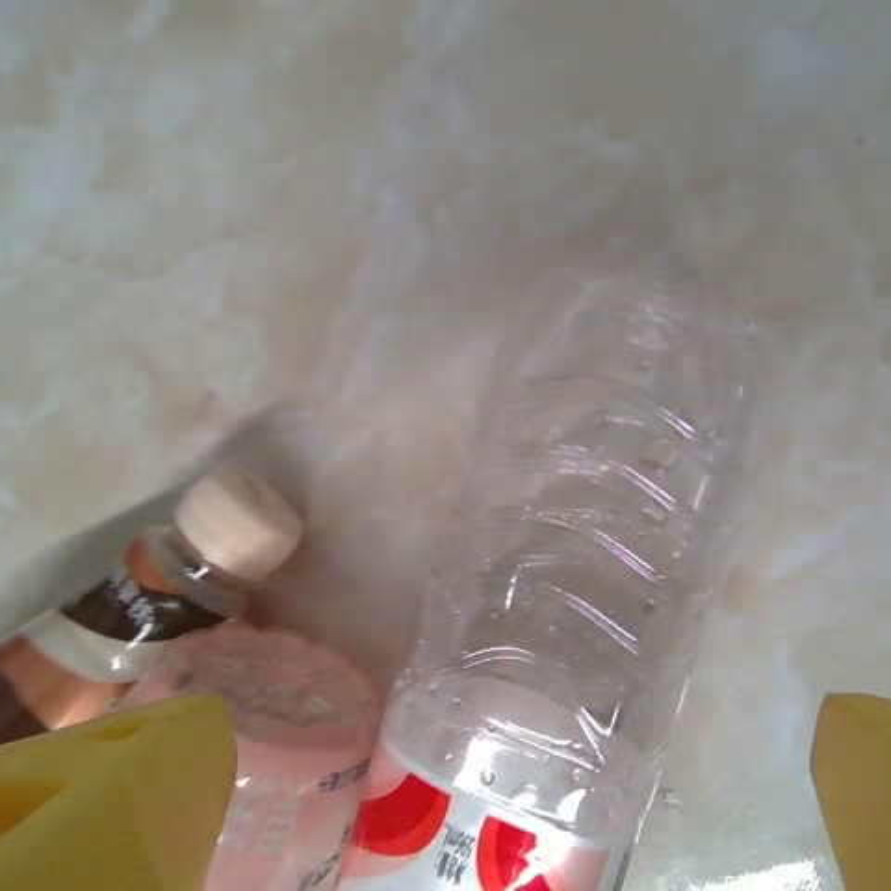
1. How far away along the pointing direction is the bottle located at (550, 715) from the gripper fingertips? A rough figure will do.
approximately 0.04 m
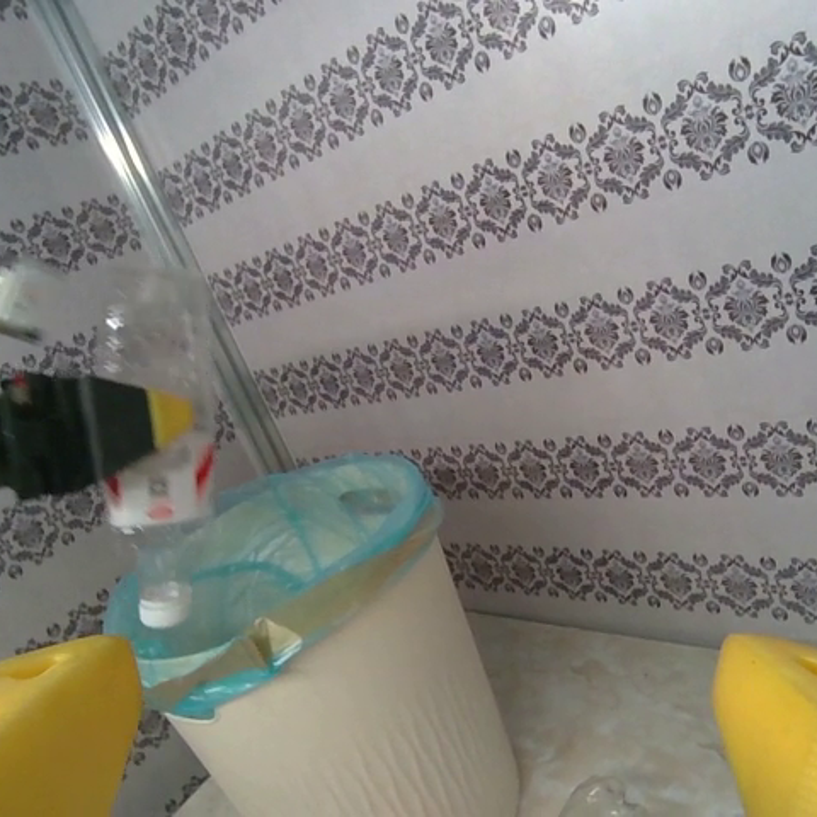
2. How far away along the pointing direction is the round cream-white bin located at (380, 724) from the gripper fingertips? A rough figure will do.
approximately 0.24 m
